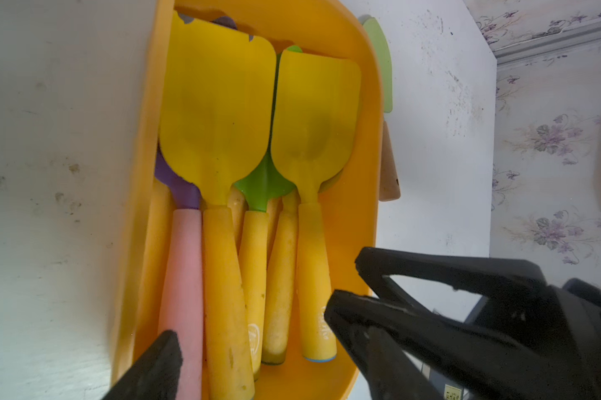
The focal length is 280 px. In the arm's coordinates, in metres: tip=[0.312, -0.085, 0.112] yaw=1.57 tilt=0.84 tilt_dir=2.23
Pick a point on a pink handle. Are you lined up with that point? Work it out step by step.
Pink handle: at (183, 285)
Going straight down, the gripper lands at: (184, 283)
Error right in the picture ≈ 0.000 m
Error up in the picture ≈ -0.002 m
Picture right, in the arm's axes = (cos(yaw), sin(yaw)) = (cos(1.57), sin(1.57)) = (0.001, 1.000)
Picture up, in the arm's axes = (-sin(yaw), cos(yaw)) = (-1.000, 0.001)
Move = error right * picture right + error up * picture up = 0.000 * (0.001, 1.000) + (-0.002) * (-1.000, 0.001) = (0.002, 0.000) m
New position = tip + move = (0.312, -0.085) + (0.002, 0.000) = (0.314, -0.085) m
Length of the move = sqrt(0.002^2 + 0.000^2) = 0.002 m
Lined up (within 0.02 m)? 0.002 < 0.02, so yes
